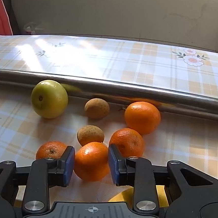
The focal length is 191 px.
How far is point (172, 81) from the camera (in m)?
0.289
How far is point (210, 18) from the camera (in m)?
1.083
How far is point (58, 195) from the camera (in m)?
0.186
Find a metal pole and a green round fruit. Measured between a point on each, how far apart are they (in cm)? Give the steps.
Metal pole: pixel (125, 90), depth ≈ 24.6 cm
Green round fruit: pixel (49, 99), depth ≈ 23.7 cm
Gap in the image plane ≈ 9.8 cm
Depth gap = 24.6 - 23.7 = 0.9 cm
Distance = √(gap in the image plane² + depth gap²) = √(9.8² + 0.9²) = 9.8 cm
